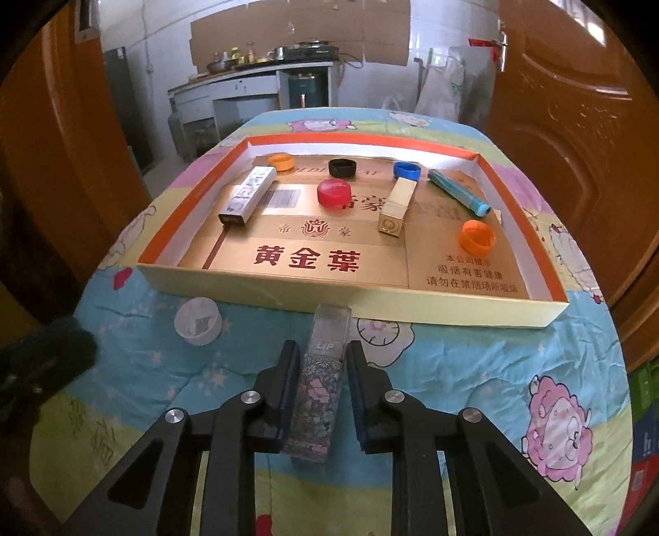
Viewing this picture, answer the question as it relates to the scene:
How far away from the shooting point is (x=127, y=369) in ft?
0.41

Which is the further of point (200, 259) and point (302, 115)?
point (302, 115)

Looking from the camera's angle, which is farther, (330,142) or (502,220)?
(330,142)

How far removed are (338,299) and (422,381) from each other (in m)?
0.06

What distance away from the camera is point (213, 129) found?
1553 mm

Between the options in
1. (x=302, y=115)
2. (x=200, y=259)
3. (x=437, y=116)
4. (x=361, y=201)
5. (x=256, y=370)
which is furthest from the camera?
(x=437, y=116)

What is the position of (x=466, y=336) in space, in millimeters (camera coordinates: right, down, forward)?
(86, 33, 135)

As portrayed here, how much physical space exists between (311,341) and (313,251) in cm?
8.0

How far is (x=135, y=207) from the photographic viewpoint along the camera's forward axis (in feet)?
0.78

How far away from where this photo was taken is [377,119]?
0.42 m

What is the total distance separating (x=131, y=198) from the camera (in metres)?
0.23

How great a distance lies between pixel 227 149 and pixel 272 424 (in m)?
0.39

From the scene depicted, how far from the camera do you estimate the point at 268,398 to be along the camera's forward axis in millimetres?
79

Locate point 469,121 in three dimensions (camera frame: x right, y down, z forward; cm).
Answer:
(86.7, -96.9, 111.8)

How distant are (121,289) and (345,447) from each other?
0.21 meters

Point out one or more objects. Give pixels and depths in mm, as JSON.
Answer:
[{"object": "kitchen counter", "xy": [263, 69], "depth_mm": 1113}, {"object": "teal tube", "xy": [457, 191], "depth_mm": 211}, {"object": "shallow cardboard tray", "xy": [412, 303], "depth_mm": 128}, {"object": "silver box", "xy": [246, 196], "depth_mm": 209}, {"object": "gold box", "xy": [397, 205], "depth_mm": 181}]

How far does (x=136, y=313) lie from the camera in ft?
0.50

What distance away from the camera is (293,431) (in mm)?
95
